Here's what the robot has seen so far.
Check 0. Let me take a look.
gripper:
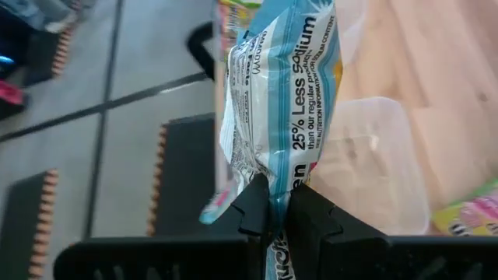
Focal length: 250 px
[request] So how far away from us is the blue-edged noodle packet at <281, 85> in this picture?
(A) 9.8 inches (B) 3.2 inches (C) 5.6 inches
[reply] B
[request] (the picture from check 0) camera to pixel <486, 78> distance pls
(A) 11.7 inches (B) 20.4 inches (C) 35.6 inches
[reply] A
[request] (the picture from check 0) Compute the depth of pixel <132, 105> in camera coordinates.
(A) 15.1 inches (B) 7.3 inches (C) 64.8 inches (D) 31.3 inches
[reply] C
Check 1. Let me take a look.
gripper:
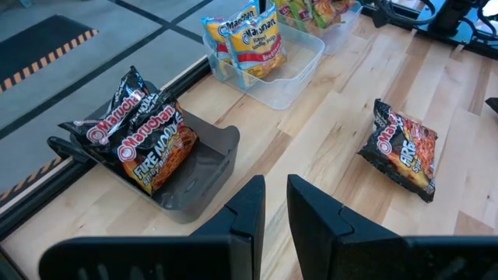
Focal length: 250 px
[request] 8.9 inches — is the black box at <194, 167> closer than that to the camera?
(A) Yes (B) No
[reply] B
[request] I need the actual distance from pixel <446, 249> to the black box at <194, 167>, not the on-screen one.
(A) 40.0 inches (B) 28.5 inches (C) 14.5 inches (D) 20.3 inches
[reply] C
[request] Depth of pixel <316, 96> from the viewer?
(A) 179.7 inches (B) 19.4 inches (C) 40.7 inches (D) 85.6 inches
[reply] B
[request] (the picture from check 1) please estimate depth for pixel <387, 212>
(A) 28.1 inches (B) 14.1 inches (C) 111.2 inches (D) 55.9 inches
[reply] B
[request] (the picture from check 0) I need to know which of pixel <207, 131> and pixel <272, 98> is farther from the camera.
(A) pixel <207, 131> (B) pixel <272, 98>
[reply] A
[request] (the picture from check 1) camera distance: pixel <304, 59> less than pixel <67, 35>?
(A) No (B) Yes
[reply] B
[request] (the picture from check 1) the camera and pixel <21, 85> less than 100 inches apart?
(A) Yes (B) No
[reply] A
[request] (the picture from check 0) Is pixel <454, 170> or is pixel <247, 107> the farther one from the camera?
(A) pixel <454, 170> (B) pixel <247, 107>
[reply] A
